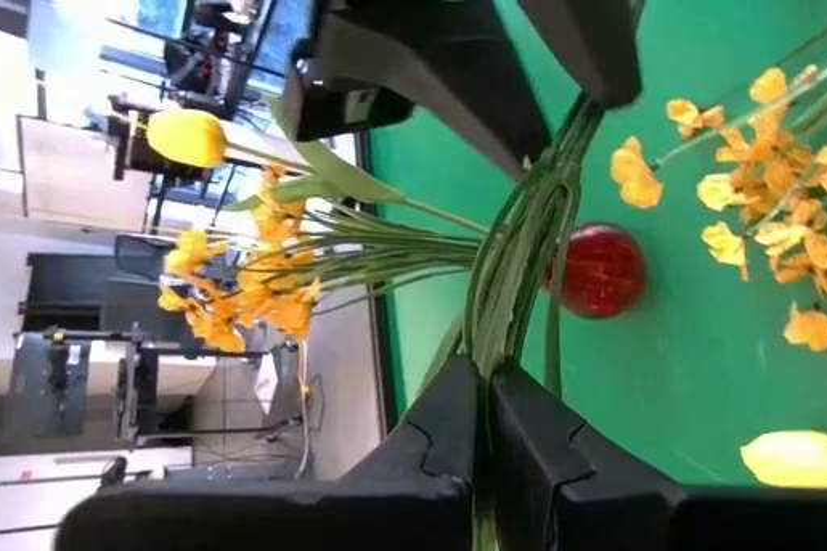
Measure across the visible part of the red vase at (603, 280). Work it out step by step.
Actual size ≈ 6.3 cm
Edge pixels: (603, 224), (603, 317)
Size in pixels = 317 - 224 = 93 px
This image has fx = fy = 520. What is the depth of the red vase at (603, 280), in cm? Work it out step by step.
Depth = focal length · actual size / size in pixels = 520 · 6.3 / 93 = 35.2 cm
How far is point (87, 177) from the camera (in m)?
3.565
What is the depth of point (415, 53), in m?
0.140
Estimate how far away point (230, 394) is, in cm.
390.3
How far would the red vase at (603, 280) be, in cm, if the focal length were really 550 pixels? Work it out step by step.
Depth = focal length · actual size / size in pixels = 550 · 6.3 / 93 = 37.3 cm
